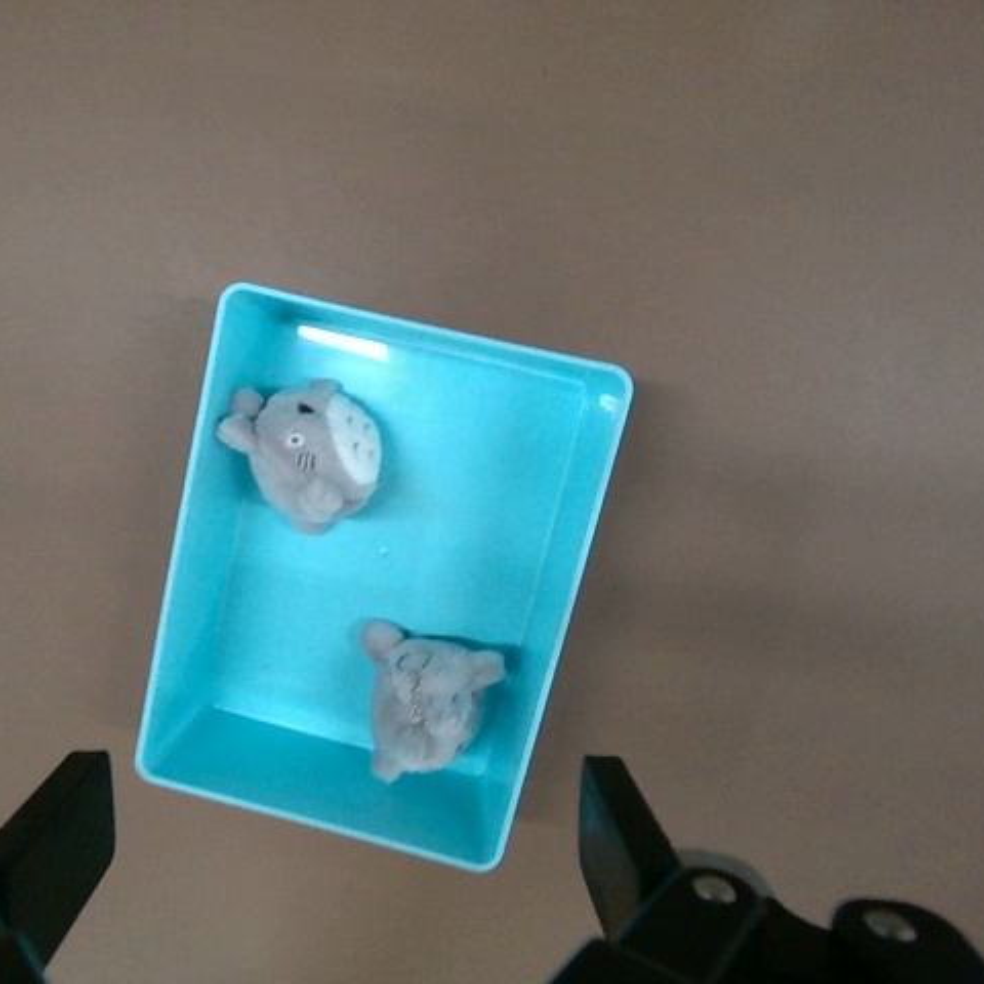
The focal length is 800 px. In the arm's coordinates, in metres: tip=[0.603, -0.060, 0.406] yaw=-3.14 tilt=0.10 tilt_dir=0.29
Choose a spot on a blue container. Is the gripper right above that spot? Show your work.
Blue container: at (468, 544)
Going straight down, the gripper lands at: (439, 519)
Error right in the image ≈ 0.021 m
Error up in the image ≈ -0.018 m
Image right, in the arm's axes = (cos(yaw), sin(yaw)) = (cos(-3.14), sin(-3.14)) = (-1.000, -0.002)
Image up, in the arm's axes = (-sin(yaw), cos(yaw)) = (0.002, -1.000)
Move = error right × image right + error up × image up = 0.021 × (-1.000, -0.002) + (-0.018) × (0.002, -1.000) = (-0.021, 0.018) m
New position = tip + move = (0.603, -0.060) + (-0.021, 0.018) = (0.582, -0.042) m
Distance to move = √((-0.021)² + 0.018²) = 0.028 m
Lined up (within 0.02 m)? 0.028 ≥ 0.02, so no
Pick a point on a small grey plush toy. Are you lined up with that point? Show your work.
Small grey plush toy: at (310, 441)
Going straight down, the gripper lands at: (439, 519)
Error right in the image ≈ -0.074 m
Error up in the image ≈ 0.061 m
Image right, in the arm's axes = (cos(yaw), sin(yaw)) = (cos(-3.14), sin(-3.14)) = (-1.000, -0.002)
Image up, in the arm's axes = (-sin(yaw), cos(yaw)) = (0.002, -1.000)
Move = error right × image right + error up × image up = -0.074 × (-1.000, -0.002) + 0.061 × (0.002, -1.000) = (0.074, -0.061) m
New position = tip + move = (0.603, -0.060) + (0.074, -0.061) = (0.677, -0.121) m
Distance to move = √(0.074² + (-0.061)²) = 0.096 m
Lined up (within 0.02 m)? 0.096 ≥ 0.02, so no
